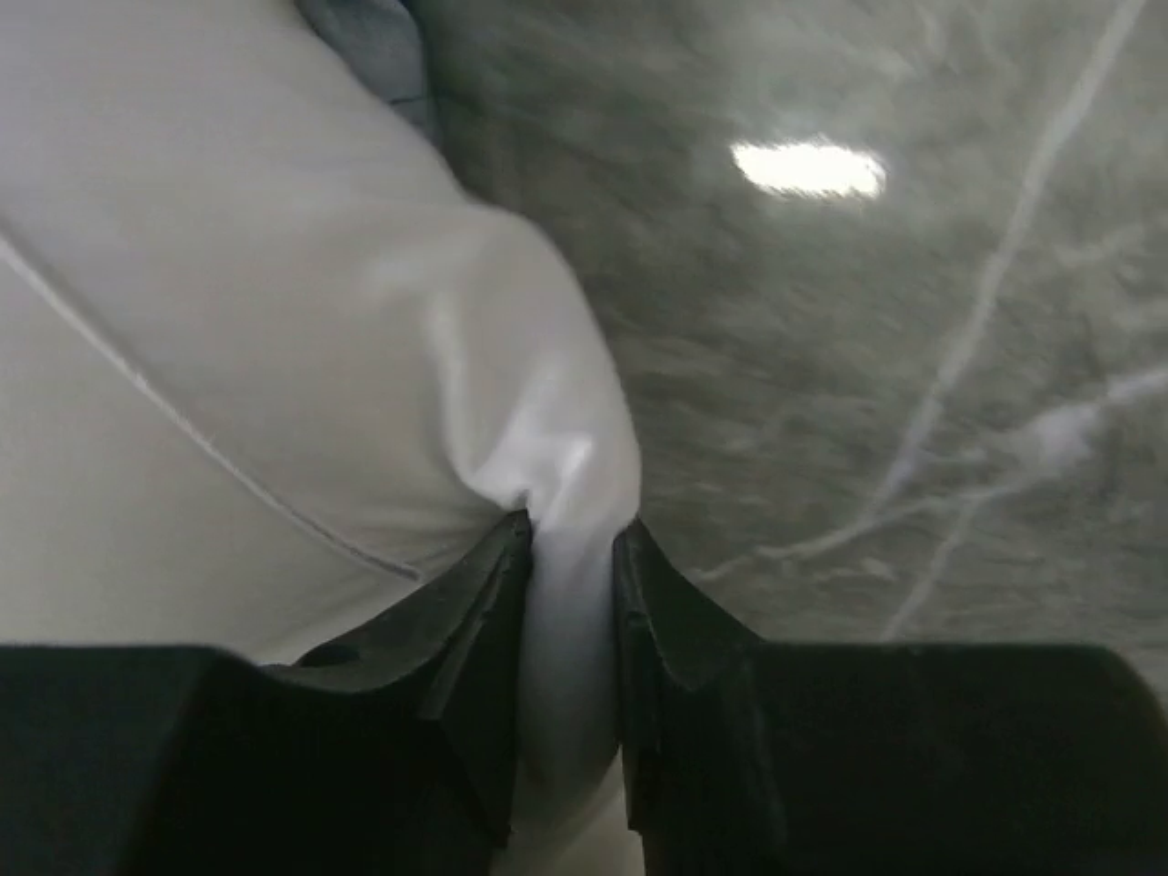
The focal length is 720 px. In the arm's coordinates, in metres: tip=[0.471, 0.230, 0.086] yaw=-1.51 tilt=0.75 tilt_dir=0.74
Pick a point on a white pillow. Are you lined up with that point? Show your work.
White pillow: pixel (289, 364)
Spot straight below the gripper: (573, 523)
Error right in the image ≈ -0.084 m
Error up in the image ≈ 0.025 m
Image right, in the arm's axes = (cos(yaw), sin(yaw)) = (cos(-1.51), sin(-1.51)) = (0.061, -0.998)
Image up, in the arm's axes = (-sin(yaw), cos(yaw)) = (0.998, 0.061)
Move = error right · image right + error up · image up = -0.084 · (0.061, -0.998) + 0.025 · (0.998, 0.061) = (0.020, 0.085) m
New position = tip + move = (0.471, 0.230) + (0.020, 0.085) = (0.491, 0.315) m
Distance to move = √(0.020² + 0.085²) = 0.087 m
Lined up (within 0.02 m)? 0.087 ≥ 0.02, so no
